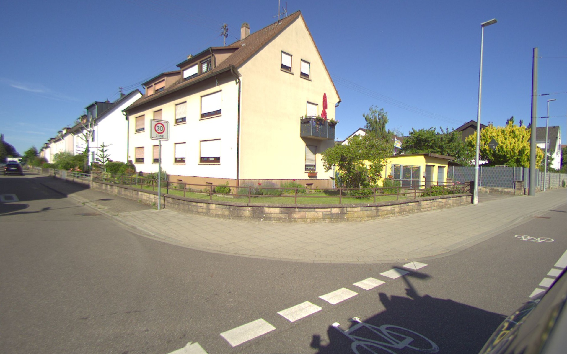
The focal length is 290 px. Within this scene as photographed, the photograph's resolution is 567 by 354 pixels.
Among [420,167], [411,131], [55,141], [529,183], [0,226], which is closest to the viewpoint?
[0,226]

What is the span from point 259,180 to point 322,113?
6.19 metres

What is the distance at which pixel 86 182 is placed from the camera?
1978 cm

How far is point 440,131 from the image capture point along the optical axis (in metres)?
31.8

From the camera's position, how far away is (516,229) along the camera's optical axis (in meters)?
8.40

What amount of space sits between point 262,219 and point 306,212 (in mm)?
1253

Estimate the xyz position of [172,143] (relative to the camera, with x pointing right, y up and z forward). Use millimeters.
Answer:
(-7877, 2125, 21643)

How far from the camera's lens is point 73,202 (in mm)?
12752

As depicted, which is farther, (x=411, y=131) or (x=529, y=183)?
(x=411, y=131)

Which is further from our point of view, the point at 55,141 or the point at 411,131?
the point at 55,141

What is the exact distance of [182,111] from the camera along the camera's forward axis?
20.8m

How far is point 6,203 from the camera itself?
11796 mm

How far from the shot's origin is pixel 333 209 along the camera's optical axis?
8.45 m

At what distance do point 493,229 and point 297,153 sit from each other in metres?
11.9

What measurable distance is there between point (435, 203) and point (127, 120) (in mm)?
27670

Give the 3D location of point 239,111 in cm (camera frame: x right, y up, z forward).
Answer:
(-212, 316, 1560)

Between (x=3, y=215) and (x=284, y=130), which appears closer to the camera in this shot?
(x=3, y=215)

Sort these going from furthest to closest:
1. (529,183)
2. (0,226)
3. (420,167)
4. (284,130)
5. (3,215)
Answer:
(529,183), (420,167), (284,130), (3,215), (0,226)

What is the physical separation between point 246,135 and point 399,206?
889 centimetres

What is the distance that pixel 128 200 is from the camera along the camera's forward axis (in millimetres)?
12391

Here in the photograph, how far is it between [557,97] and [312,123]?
27.0 meters

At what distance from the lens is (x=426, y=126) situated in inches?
1333

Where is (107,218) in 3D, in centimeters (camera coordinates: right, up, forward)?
(-543, -136, 923)
